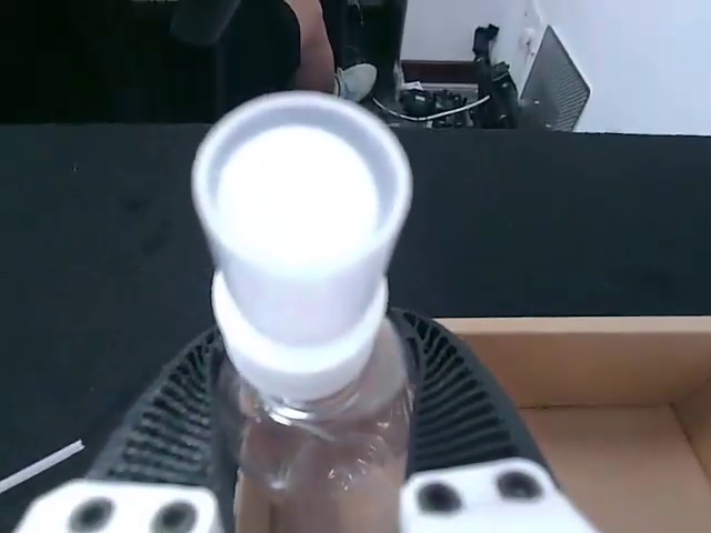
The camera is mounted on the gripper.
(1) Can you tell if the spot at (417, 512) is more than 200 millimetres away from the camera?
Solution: no
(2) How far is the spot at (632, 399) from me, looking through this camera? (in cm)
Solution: 19.0 centimetres
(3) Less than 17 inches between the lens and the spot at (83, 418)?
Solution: yes
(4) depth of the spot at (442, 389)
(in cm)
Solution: 10.1 centimetres
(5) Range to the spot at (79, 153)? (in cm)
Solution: 26.5 centimetres
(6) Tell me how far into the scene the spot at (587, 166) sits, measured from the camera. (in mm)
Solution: 282 millimetres
